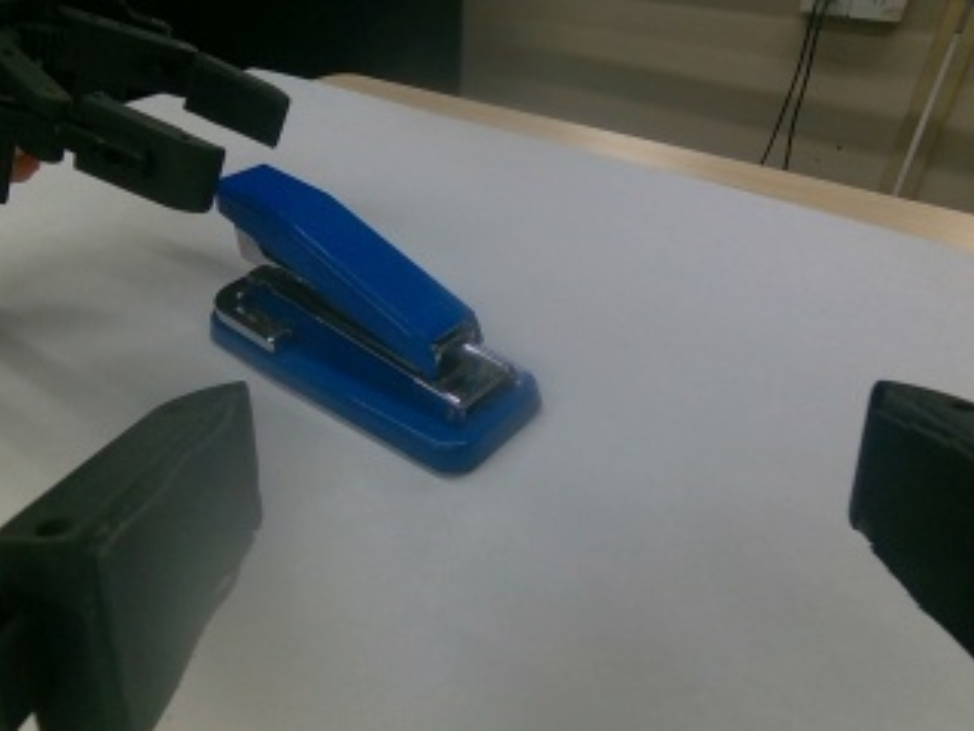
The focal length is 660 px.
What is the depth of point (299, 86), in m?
0.540
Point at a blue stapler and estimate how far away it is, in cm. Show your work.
Position in the image: (336, 318)
Edges: (313, 399), (403, 258)
Apparent span = √((403 - 313)² + (399 - 258)²) = 167 px
Physical span ≈ 5.7 cm
Depth = focal length × physical span / apparent span = 660 × 5.7 / 167 = 22.5 cm
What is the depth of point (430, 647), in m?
0.159
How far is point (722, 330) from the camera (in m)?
0.263
